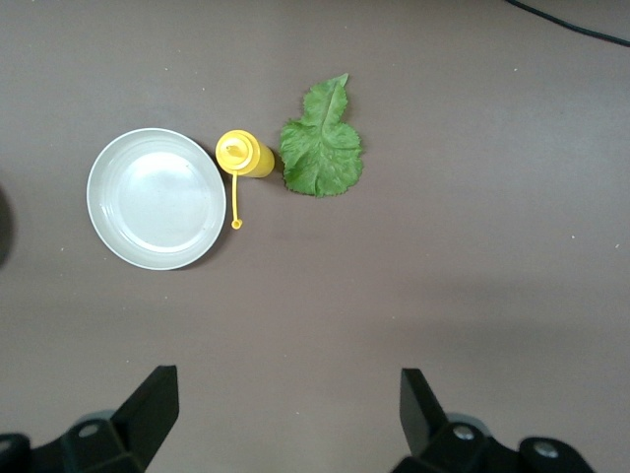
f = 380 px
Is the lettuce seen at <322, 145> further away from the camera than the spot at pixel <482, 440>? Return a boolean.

true

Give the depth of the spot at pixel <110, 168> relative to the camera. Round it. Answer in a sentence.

The photo places the spot at pixel <110, 168> at a depth of 54 cm.

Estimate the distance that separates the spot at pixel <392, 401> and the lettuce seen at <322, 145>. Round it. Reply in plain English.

Straight-line distance, the spot at pixel <392, 401> to the lettuce seen at <322, 145>: 40 cm.

